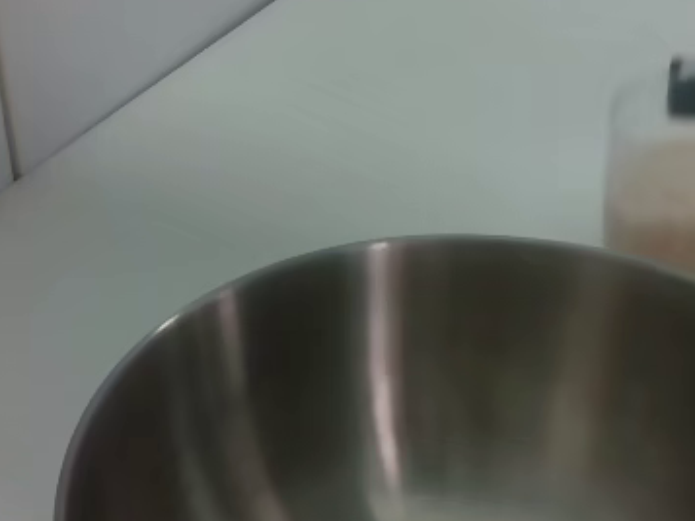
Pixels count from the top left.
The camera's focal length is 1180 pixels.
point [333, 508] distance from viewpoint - 38.3 centimetres
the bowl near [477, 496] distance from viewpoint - 39.6 centimetres
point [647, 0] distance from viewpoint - 76.7 centimetres
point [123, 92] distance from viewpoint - 64.5 centimetres
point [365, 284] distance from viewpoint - 38.6 centimetres
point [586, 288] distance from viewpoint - 38.8 centimetres
